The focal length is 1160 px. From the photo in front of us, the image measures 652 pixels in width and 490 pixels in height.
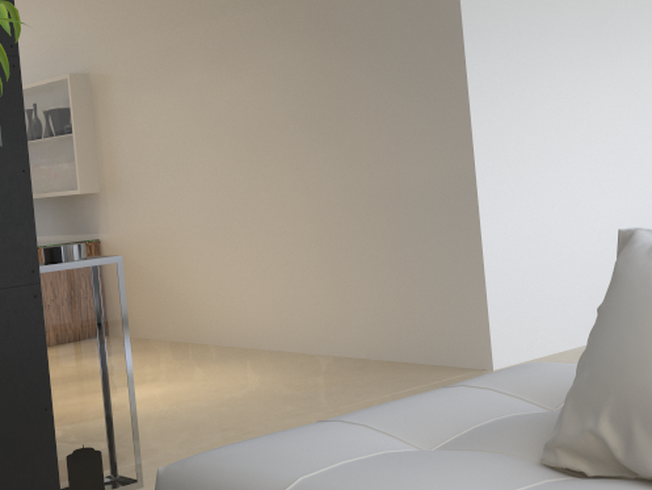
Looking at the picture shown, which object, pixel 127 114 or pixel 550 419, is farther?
pixel 127 114

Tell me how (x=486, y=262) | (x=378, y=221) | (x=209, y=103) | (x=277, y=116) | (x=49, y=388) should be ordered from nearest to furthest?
(x=49, y=388)
(x=486, y=262)
(x=378, y=221)
(x=277, y=116)
(x=209, y=103)

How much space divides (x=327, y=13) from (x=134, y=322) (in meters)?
3.16

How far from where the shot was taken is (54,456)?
13.2 ft

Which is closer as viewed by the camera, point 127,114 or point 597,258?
point 597,258

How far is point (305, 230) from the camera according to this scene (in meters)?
7.15

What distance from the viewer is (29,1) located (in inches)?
377

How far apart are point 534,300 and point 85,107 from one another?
420 centimetres

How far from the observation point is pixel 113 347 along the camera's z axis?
13.9 feet

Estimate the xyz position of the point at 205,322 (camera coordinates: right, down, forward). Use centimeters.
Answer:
(-83, 53, 809)

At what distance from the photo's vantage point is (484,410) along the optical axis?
9.55 ft

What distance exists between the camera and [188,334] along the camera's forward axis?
27.1ft

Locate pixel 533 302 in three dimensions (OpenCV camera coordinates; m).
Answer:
(1.12, 0.31, 6.30)

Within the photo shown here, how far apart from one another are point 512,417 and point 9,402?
6.15 ft

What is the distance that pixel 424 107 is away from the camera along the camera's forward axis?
20.5 feet

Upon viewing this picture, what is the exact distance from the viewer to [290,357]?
715cm

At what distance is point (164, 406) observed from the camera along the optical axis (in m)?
5.96

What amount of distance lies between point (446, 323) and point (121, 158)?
3.43 meters

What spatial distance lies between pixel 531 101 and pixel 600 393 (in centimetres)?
431

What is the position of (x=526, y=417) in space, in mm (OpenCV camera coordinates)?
(472, 403, 2749)

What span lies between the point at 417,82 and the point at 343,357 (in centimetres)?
174

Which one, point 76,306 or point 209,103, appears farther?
point 209,103

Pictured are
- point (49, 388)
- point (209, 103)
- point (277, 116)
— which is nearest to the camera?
point (49, 388)
